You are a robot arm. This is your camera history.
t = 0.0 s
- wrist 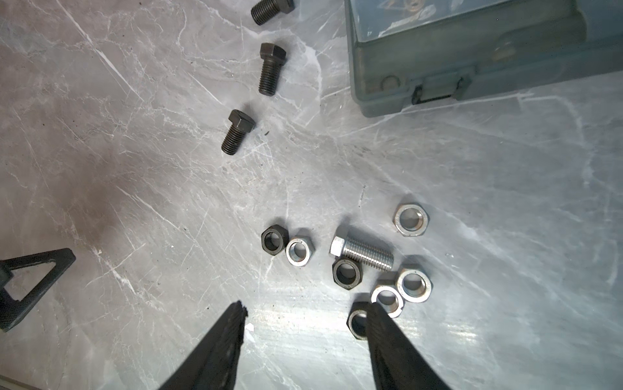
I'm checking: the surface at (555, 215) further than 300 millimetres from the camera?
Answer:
no
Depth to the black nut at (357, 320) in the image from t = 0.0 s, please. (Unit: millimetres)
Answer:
181 millimetres
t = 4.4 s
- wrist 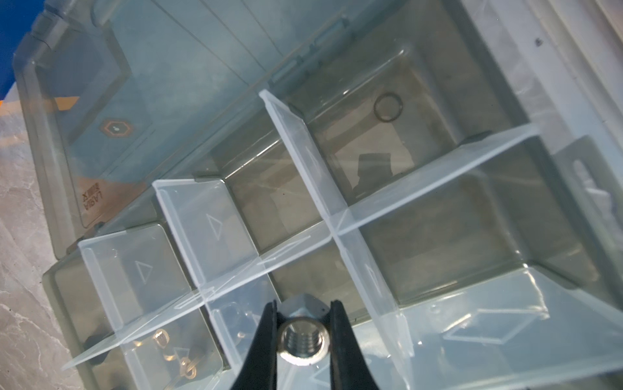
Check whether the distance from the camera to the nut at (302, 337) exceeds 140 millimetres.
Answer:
no
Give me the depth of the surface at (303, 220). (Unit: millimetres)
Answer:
150 millimetres
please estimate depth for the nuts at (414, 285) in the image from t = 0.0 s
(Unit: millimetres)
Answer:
174 millimetres
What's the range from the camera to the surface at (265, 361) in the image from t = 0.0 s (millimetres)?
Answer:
217 millimetres
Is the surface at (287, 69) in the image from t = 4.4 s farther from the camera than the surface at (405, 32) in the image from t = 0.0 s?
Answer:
no
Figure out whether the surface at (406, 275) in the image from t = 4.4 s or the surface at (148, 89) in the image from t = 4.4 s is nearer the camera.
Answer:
the surface at (406, 275) in the image from t = 4.4 s
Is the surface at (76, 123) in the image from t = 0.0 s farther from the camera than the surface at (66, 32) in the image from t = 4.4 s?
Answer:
yes
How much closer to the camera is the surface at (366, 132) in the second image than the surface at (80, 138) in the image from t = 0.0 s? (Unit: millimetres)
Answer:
195 millimetres
